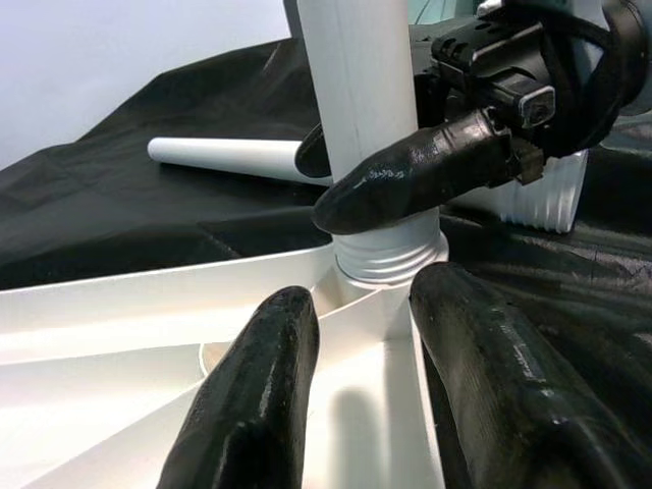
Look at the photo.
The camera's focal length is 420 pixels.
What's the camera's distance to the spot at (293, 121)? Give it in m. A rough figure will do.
It's about 0.42 meters away.
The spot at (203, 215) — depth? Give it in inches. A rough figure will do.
I'd say 12 inches.
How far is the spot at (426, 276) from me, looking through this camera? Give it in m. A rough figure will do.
Approximately 0.10 meters.
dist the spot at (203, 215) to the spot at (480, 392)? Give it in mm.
approx 282 millimeters
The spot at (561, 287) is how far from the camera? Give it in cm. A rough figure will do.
It's roughly 21 centimeters from the lens.
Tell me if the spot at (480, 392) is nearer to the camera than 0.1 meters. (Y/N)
Y
